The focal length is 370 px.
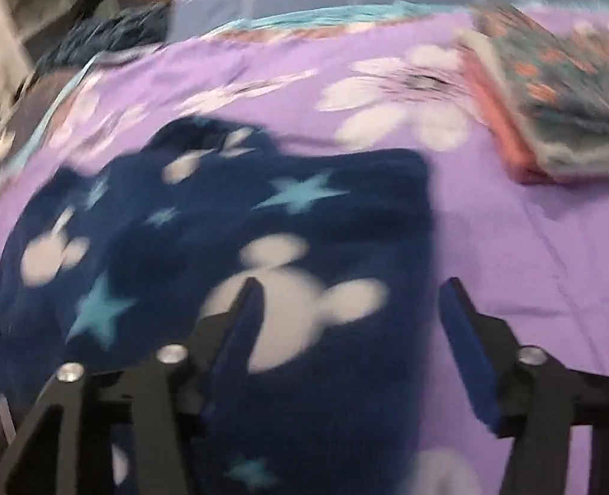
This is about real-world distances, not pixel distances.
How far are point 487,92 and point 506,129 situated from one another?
7.1cm

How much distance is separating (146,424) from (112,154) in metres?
0.55

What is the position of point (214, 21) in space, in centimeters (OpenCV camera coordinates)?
(-27.8, -62.7, 87.6)

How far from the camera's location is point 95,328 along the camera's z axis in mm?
215

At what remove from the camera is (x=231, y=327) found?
9.5 cm

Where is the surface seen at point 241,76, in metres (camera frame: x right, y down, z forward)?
(-0.137, -0.342, 0.681)

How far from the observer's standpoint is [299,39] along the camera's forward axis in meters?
0.73

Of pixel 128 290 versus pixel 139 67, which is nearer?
pixel 128 290

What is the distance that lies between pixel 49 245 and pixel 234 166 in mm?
207

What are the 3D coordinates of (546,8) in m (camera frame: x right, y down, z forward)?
(0.552, -0.540, 0.568)

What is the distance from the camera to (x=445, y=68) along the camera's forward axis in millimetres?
409

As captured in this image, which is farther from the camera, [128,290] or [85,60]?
[85,60]

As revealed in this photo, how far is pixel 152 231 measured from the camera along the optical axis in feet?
0.85

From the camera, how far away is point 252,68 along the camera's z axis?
0.69 metres

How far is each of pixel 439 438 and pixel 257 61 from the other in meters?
0.76

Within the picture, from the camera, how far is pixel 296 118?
39.5 cm

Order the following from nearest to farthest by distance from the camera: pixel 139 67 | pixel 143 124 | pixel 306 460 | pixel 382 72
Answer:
pixel 306 460 → pixel 382 72 → pixel 143 124 → pixel 139 67

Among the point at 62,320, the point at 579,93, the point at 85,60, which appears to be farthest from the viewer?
the point at 85,60

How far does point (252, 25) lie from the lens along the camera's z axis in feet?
2.69

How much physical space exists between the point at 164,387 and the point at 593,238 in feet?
0.85

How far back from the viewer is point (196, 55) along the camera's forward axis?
74.4 centimetres

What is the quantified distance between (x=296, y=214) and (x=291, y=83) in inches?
12.20
